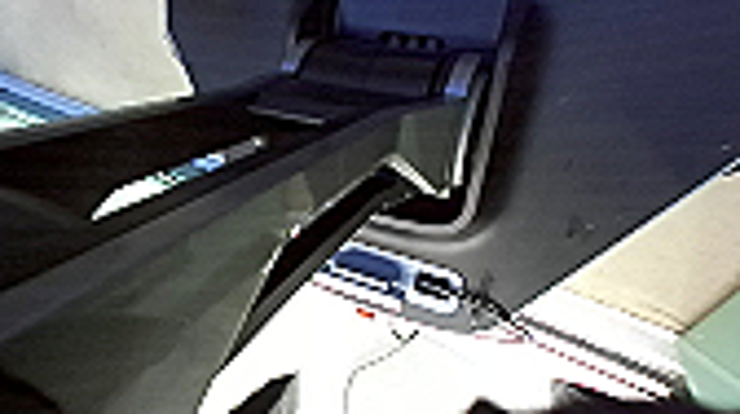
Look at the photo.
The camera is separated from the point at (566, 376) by 74.3 centimeters.
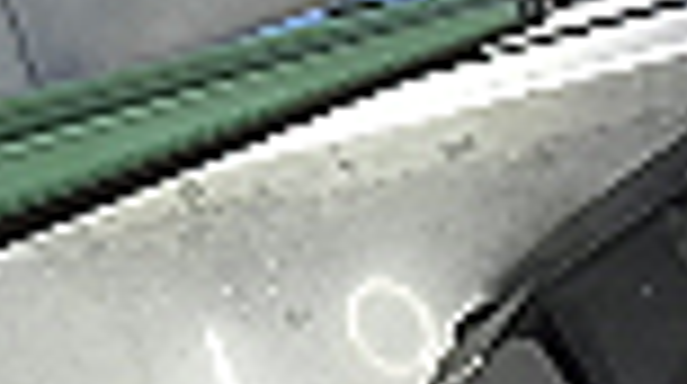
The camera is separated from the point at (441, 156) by 115.7 centimeters.
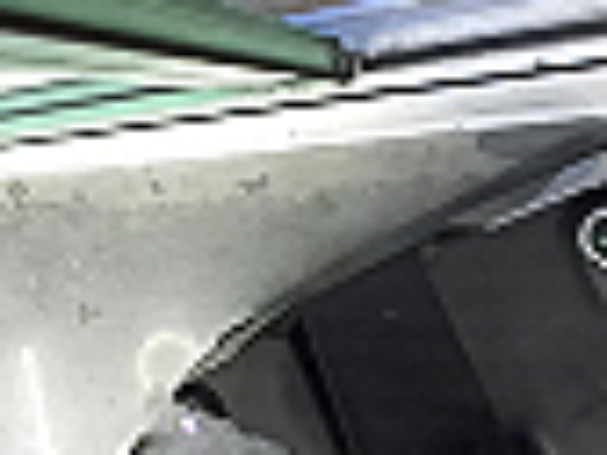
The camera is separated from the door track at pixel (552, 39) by 78.3 centimeters.
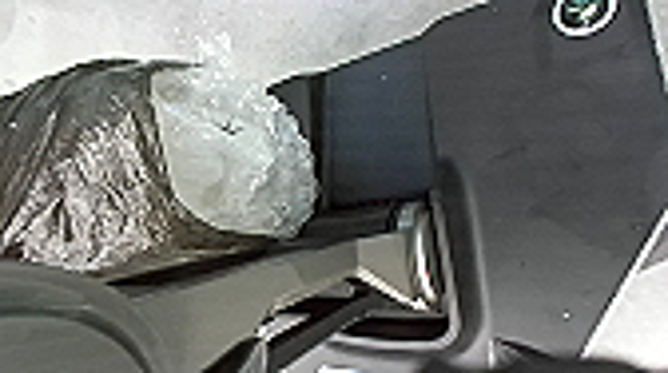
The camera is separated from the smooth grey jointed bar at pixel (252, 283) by 20.1 centimeters.
